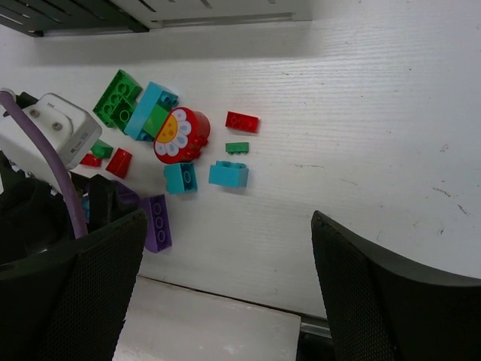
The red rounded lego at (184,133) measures 1.8 in across.
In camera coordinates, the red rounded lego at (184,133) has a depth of 12.0 in.
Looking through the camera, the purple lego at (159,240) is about 13.2 in away.
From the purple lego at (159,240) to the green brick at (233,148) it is 5.2 in.
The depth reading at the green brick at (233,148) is 12.4 in.
